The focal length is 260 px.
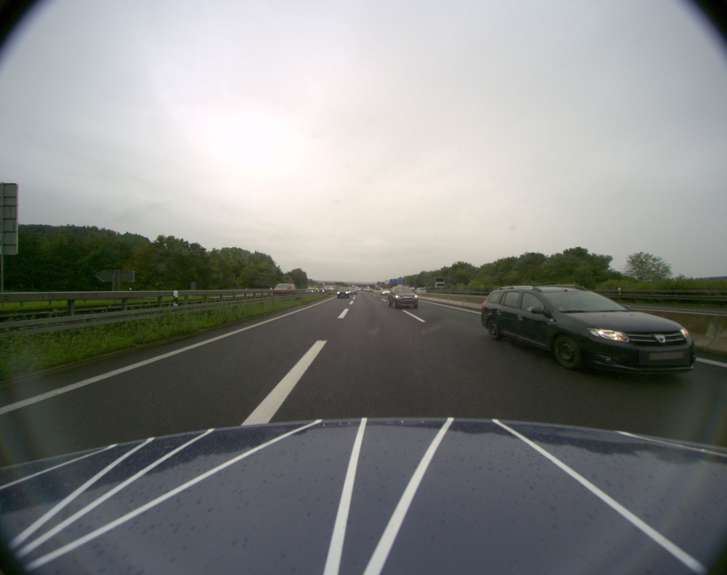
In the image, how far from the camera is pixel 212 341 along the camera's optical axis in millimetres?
8693

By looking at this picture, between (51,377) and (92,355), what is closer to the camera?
(51,377)

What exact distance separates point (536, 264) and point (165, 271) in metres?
89.8

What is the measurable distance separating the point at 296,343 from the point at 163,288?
41.6 metres

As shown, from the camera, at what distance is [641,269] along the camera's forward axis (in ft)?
195

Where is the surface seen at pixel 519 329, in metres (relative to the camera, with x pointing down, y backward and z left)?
(0.89, -5.88, -3.56)

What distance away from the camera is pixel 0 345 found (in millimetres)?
4791

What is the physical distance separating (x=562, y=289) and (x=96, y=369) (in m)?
39.2

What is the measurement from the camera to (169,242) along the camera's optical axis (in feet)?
129

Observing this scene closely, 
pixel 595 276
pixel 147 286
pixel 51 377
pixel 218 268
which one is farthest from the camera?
pixel 595 276

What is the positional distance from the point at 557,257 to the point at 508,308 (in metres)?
77.3

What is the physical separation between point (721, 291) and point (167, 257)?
58.7m

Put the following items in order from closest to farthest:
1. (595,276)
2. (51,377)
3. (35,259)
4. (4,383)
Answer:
1. (4,383)
2. (51,377)
3. (595,276)
4. (35,259)

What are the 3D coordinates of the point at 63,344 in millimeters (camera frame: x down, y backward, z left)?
(1205, -5659, 6680)

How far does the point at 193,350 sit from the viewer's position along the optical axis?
24.4ft

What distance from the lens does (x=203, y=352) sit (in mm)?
7163

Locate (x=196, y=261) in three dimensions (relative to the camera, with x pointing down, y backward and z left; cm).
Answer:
(-479, -4286, 2826)

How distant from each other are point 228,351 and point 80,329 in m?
3.07

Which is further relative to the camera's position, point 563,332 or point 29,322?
point 29,322

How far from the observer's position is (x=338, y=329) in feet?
34.4

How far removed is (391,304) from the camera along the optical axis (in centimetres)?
2059

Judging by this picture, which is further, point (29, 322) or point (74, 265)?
point (74, 265)

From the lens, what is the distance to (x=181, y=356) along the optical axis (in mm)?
6702
